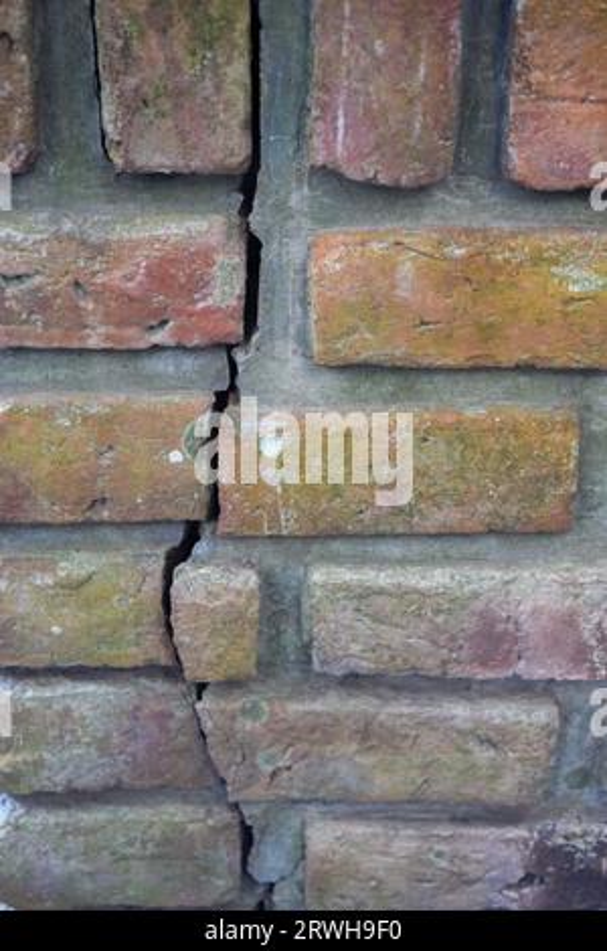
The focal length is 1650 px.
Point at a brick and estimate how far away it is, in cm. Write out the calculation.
Location: (446, 480)
Endpoints: (223, 512), (575, 460)
Span in the image = √((575 - 223)² + (512 - 460)²) = 356 px
Actual span ≈ 21.3 cm
Distance = focal length · actual span / span in the image = 1650 · 21.3 / 356 = 98.7 cm
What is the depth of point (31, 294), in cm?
95.5
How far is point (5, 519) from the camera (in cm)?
99.9
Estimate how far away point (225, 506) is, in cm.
99.3
